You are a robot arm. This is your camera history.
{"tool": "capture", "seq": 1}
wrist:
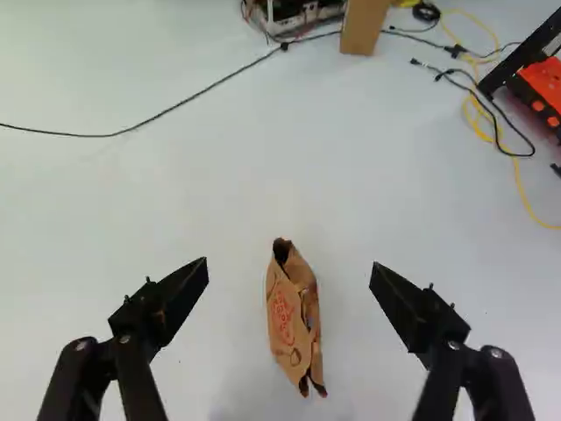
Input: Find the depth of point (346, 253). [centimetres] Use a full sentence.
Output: In this image, the depth of point (346, 253) is roughly 87.7 cm.
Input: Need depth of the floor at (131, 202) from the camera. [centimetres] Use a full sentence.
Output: The distance from the camera to the floor at (131, 202) is 94.5 cm.
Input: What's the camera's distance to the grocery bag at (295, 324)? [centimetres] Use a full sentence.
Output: The estimated depth of the grocery bag at (295, 324) from the camera is 54.1 cm.
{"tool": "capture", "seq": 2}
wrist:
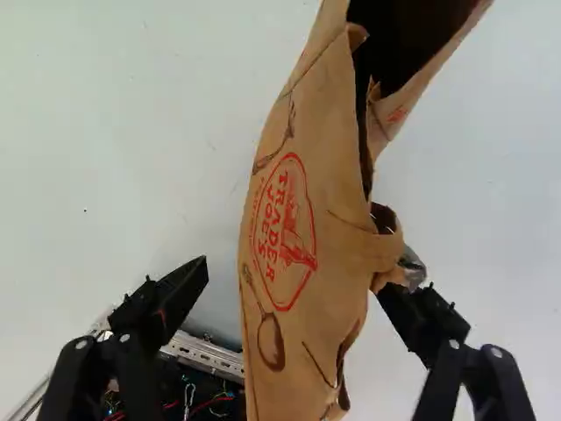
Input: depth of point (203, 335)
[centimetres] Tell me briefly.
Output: The z-distance from the camera to point (203, 335) is 55.5 cm.
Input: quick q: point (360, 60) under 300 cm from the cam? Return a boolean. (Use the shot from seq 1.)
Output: true
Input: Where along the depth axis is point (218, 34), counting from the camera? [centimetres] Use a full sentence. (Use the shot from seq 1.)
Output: Seen from the camera, point (218, 34) lies at a depth of 128.2 cm.
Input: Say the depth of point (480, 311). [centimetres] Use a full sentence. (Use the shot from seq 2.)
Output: Seen from the camera, point (480, 311) lies at a depth of 51.9 cm.
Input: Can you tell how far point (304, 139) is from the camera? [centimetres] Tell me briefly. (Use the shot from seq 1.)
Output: The photo places point (304, 139) at a depth of 104.8 cm.
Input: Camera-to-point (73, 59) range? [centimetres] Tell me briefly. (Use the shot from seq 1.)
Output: The z-distance from the camera to point (73, 59) is 122.9 cm.
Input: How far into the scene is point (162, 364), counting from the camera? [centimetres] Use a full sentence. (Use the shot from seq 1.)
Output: Seen from the camera, point (162, 364) lies at a depth of 76.0 cm.
